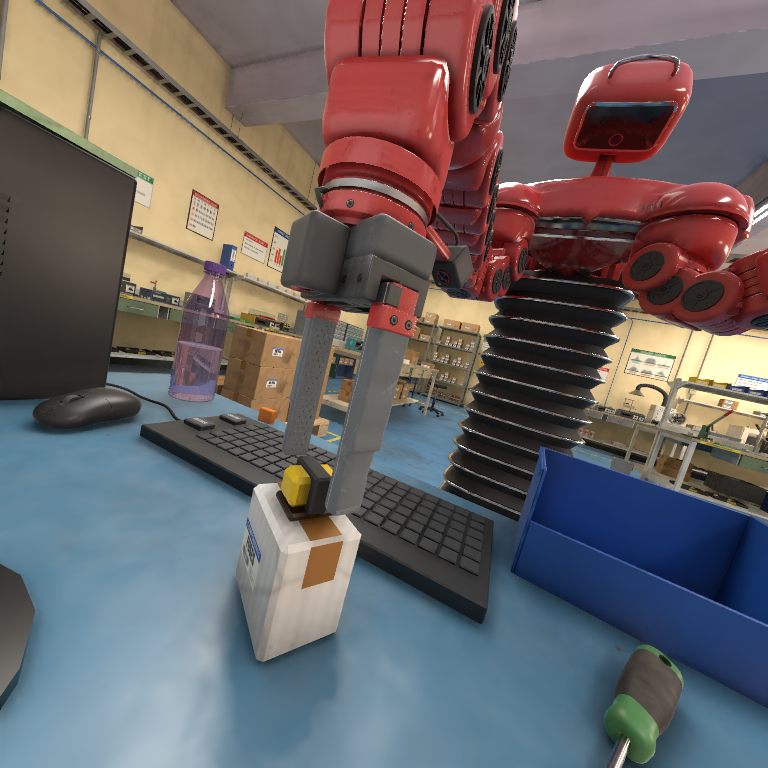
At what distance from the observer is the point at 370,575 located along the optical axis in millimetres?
244

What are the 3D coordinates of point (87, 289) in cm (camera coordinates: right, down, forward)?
(-41.7, -13.3, 41.7)

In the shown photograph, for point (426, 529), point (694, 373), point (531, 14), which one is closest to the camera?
point (426, 529)

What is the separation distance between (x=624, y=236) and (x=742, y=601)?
667 millimetres

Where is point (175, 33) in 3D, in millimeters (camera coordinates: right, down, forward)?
(-2125, -3573, 3024)

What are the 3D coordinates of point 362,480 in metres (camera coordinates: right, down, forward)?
(-0.011, 0.051, 0.157)

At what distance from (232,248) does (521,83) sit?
3.52m

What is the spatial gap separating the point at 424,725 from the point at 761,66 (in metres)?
3.73

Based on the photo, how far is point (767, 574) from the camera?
10.58 inches

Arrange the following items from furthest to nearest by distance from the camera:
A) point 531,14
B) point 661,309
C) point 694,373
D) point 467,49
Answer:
point 694,373 → point 531,14 → point 661,309 → point 467,49

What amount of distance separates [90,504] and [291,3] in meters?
4.32

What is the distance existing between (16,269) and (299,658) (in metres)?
0.53

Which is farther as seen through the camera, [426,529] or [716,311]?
[716,311]

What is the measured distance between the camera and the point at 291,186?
14.817 ft

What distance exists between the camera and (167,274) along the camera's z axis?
3539 mm

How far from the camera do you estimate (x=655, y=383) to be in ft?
19.61

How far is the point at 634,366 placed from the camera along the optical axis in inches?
240.44

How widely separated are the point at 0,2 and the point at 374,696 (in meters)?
4.48

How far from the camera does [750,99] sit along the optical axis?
2.51 metres

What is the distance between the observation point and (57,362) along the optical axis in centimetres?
41.0

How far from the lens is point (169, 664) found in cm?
15.0

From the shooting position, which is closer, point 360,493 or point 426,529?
point 360,493

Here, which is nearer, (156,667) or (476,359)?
(156,667)
